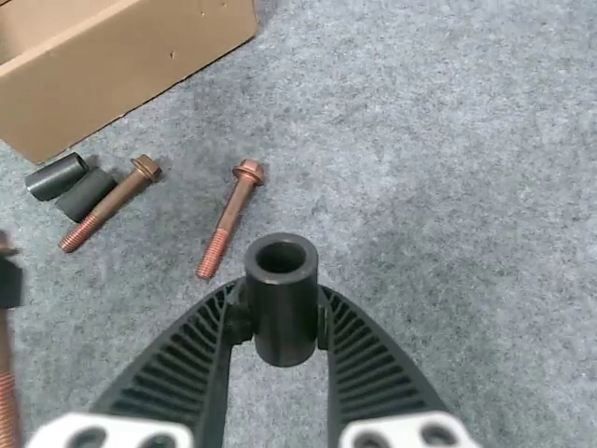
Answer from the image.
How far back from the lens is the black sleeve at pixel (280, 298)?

10.9 cm.

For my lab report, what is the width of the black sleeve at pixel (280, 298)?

1.9 cm.

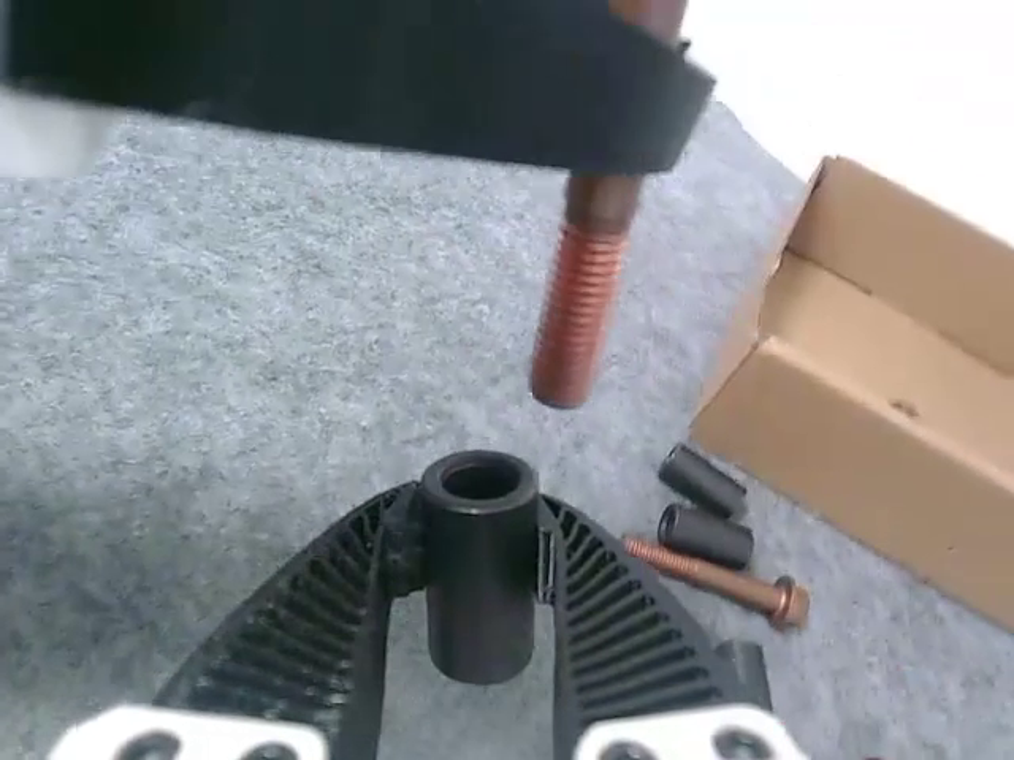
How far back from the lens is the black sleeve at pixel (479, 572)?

11.7 cm.

